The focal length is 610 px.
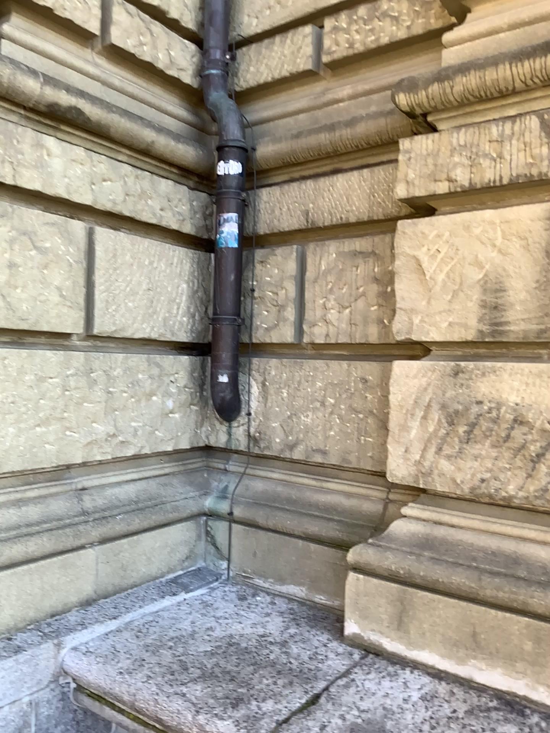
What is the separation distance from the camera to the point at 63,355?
229 cm

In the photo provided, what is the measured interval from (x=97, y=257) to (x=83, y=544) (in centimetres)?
111

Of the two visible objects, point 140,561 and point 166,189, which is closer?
point 140,561

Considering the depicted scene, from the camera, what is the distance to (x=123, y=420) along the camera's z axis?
2.54 metres

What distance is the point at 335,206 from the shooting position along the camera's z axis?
259 cm

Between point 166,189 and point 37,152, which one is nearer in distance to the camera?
point 37,152

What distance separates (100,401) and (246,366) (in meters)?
0.71

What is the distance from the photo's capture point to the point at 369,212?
250cm

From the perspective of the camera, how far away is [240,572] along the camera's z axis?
2705 mm

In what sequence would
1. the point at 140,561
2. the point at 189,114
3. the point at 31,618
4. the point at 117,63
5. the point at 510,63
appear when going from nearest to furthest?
the point at 510,63, the point at 31,618, the point at 140,561, the point at 117,63, the point at 189,114

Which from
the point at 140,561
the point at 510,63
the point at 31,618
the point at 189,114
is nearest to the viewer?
the point at 510,63

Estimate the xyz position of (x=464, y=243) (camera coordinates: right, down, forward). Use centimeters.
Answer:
(65, -39, 207)

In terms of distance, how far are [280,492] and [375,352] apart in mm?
768

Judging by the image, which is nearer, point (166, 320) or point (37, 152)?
point (37, 152)

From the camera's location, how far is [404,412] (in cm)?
215

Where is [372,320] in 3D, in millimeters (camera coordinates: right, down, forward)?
(397, -152, 2441)

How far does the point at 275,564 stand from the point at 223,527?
327 millimetres

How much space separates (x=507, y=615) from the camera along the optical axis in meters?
1.83

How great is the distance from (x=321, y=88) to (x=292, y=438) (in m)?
1.61

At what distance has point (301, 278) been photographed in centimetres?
268

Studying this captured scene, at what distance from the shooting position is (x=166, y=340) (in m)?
2.75

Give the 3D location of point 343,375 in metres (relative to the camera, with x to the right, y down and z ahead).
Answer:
(0.29, 0.07, 2.54)

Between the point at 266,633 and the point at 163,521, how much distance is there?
0.68 metres
